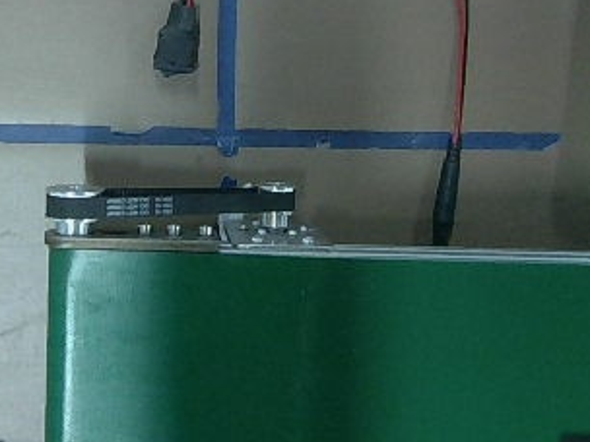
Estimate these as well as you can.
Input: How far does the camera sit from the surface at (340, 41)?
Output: It's roughly 48.6 centimeters from the lens.
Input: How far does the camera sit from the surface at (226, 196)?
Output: It's roughly 44.7 centimeters from the lens.
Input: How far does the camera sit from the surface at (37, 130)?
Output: It's roughly 47.2 centimeters from the lens.
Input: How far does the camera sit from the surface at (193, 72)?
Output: It's roughly 47.8 centimeters from the lens.
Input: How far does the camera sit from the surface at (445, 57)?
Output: It's roughly 49.6 centimeters from the lens.
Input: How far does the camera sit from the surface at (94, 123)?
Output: It's roughly 47.7 centimeters from the lens.
